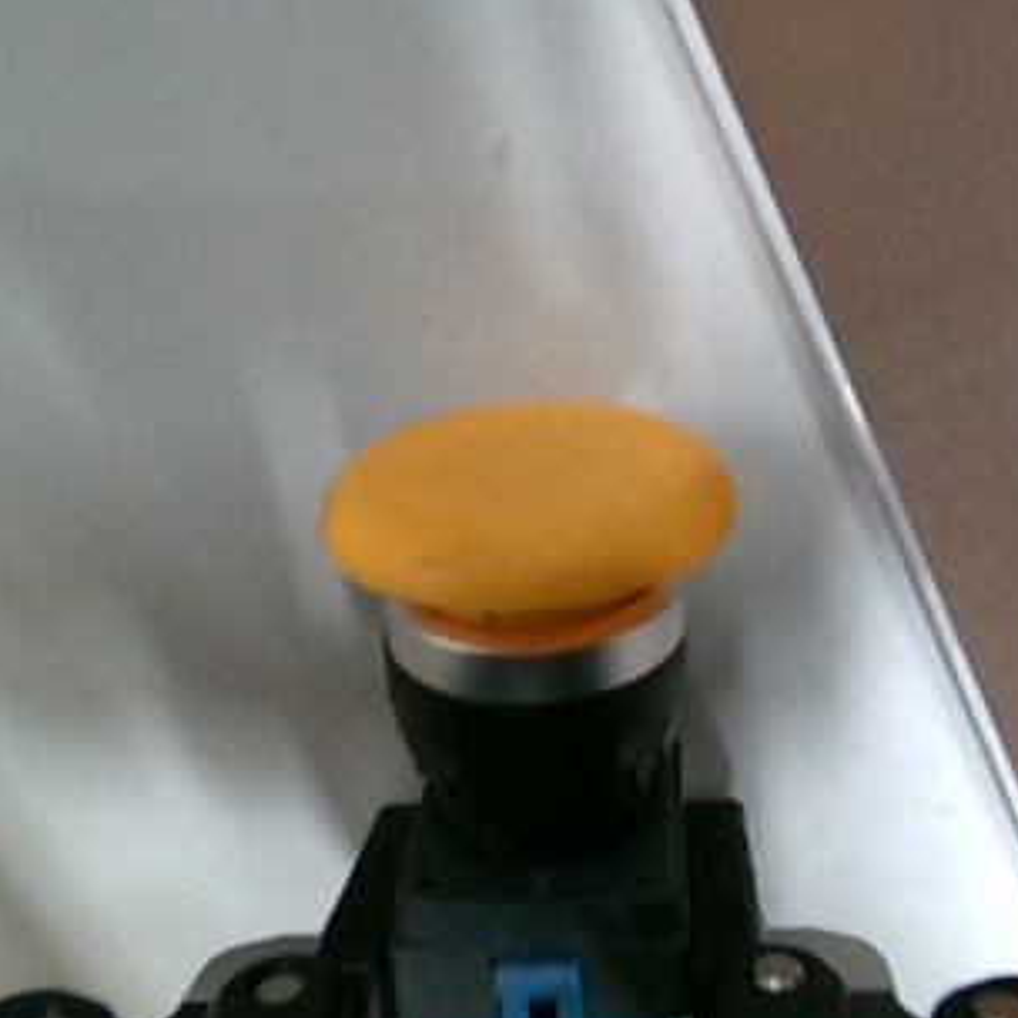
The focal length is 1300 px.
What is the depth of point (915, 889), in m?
0.165
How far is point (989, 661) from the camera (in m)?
0.395
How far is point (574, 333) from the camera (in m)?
0.142
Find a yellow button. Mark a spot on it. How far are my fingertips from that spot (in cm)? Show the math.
Where the fingertips would meet: pixel (558, 872), depth ≈ 16.4 cm
Yellow button: pixel (520, 514), depth ≈ 11.9 cm
Forward = object depth - fingertip depth = 11.9 - 16.4 = -4.5 cm
Right of the fingertips ≈ 0.0 cm
Down from the fingertips ≈ -4.9 cm
Straight-line distance = sqrt(forward^2 + right^2 + down^2) = sqrt((-4.5)^2 + 0.0^2 + (-4.9)^2) = 6.7 cm
